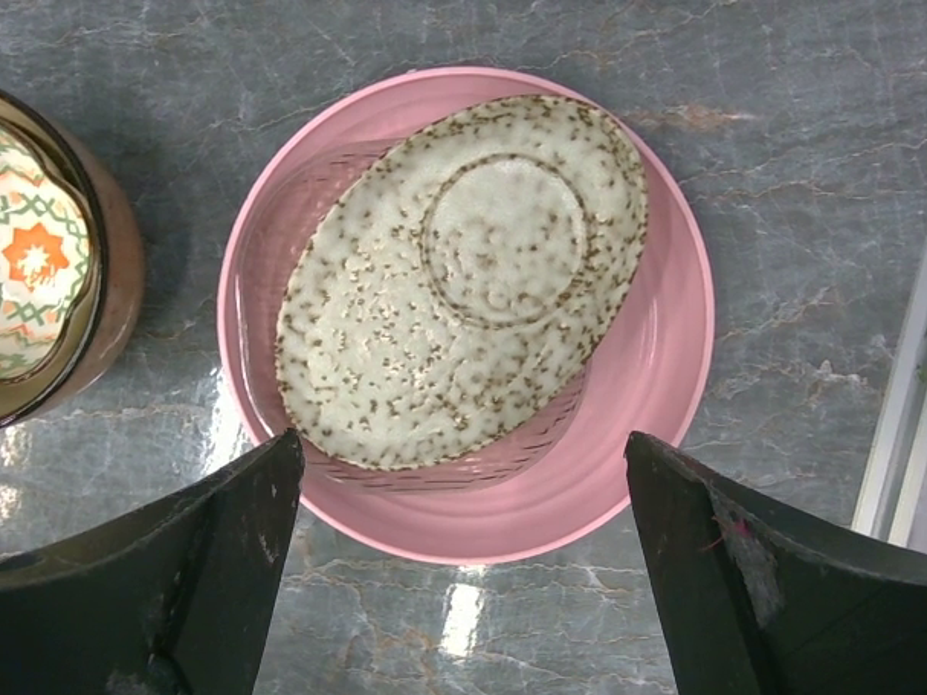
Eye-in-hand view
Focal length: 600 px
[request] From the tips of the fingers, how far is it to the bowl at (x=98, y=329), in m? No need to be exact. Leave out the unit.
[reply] 0.15
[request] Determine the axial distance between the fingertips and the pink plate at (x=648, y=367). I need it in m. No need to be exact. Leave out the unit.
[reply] 0.09
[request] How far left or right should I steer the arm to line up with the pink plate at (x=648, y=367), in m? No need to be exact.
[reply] 0.08 right
